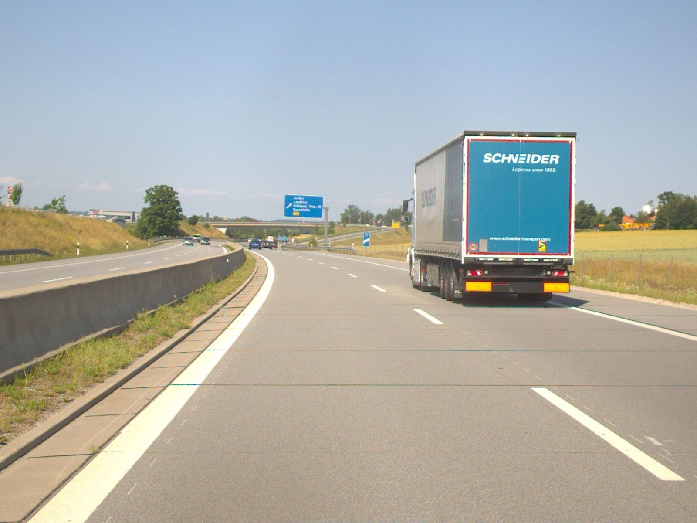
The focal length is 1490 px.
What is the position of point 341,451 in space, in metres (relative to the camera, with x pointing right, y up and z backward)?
(-0.05, -1.36, -10.76)

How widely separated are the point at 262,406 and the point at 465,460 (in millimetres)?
3659

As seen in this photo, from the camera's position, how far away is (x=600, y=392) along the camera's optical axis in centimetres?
1508

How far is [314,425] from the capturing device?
12197 millimetres

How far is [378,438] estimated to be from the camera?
37.7 feet

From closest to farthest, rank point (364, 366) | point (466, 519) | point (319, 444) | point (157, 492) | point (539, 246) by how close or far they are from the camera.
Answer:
point (466, 519) → point (157, 492) → point (319, 444) → point (364, 366) → point (539, 246)

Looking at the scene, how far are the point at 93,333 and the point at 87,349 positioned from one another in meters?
1.48

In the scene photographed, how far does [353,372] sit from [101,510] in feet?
29.3

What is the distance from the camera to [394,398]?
14.3 meters

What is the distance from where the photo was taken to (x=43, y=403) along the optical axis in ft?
42.1

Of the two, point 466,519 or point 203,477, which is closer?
point 466,519

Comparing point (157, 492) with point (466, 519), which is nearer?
point (466, 519)

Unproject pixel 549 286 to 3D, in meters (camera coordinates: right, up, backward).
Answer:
(4.40, -0.54, -32.69)

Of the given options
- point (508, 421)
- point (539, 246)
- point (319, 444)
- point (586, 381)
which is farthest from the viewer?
point (539, 246)

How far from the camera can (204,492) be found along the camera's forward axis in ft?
29.5

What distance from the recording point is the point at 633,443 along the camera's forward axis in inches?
443

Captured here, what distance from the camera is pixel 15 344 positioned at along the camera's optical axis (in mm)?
15007

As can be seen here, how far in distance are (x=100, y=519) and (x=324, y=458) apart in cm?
254

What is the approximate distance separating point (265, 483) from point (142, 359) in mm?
8946

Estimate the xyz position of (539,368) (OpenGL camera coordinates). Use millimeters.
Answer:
(2257, -1261, -17642)

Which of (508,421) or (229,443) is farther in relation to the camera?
(508,421)

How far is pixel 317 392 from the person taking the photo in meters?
14.9

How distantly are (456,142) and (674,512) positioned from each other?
1175 inches
